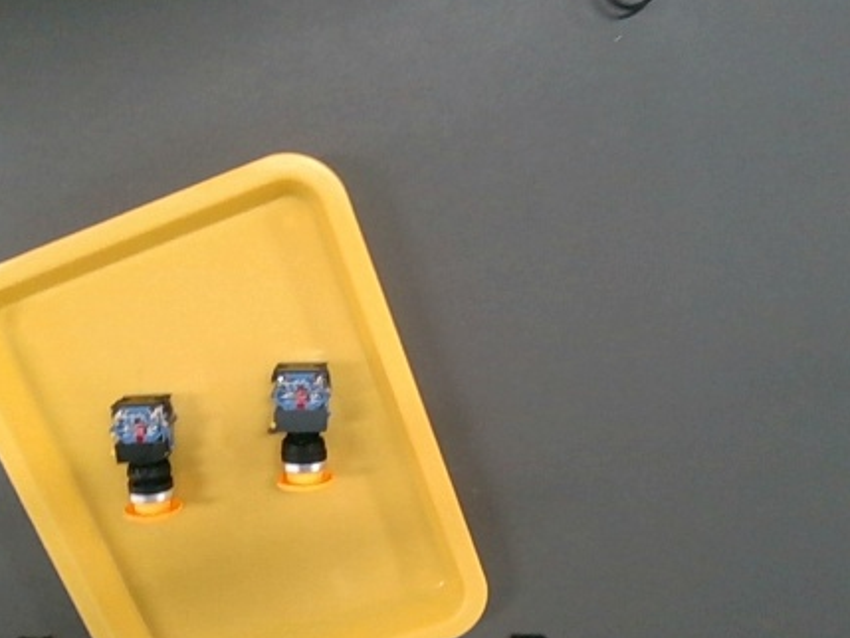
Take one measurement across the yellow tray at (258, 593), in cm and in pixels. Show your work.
True size ~ 26.4 cm
Edge pixels: (30, 517), (412, 378)
Size in pixels = sqrt((412 - 30)**2 + (517 - 378)**2) = 407 px
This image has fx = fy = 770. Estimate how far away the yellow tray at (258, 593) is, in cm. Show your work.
Depth = focal length * true size / size in pixels = 770 * 26.4 / 407 = 49.9 cm
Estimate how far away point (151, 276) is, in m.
0.489
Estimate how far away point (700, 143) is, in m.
0.459
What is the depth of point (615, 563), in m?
0.529
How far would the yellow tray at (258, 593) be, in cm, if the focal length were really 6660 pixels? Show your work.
Depth = focal length * true size / size in pixels = 6660 * 26.4 / 407 = 432.0 cm
